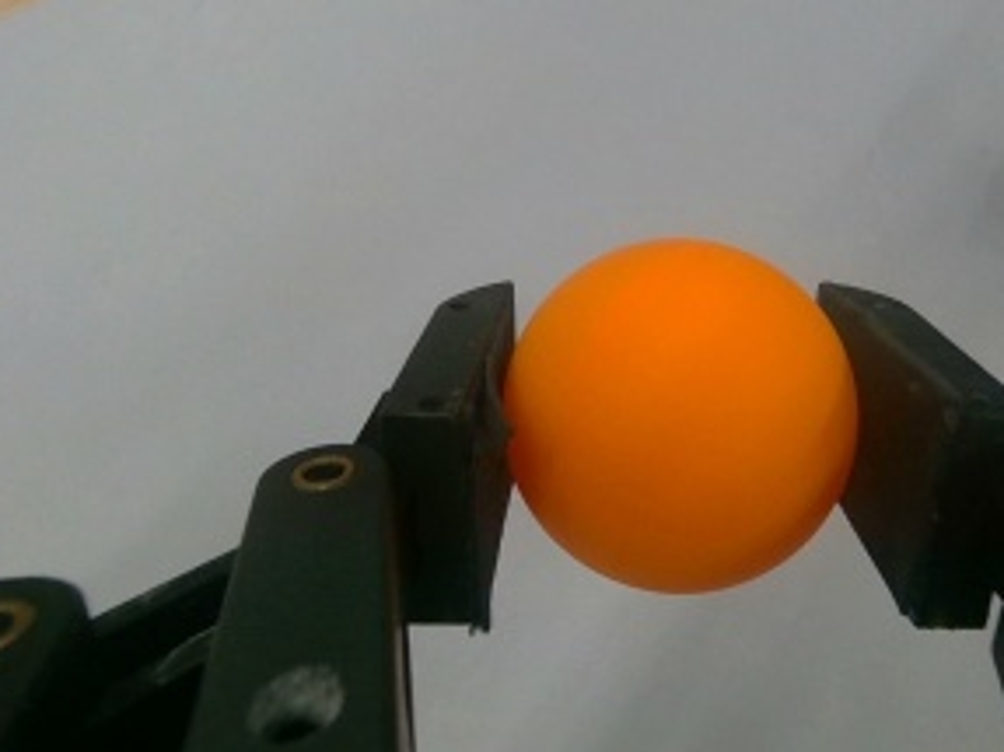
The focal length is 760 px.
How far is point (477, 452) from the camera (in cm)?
7.9
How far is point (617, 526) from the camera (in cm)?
8.4
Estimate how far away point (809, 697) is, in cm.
17.7
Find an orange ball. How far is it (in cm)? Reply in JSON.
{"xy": [676, 379], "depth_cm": 8.2}
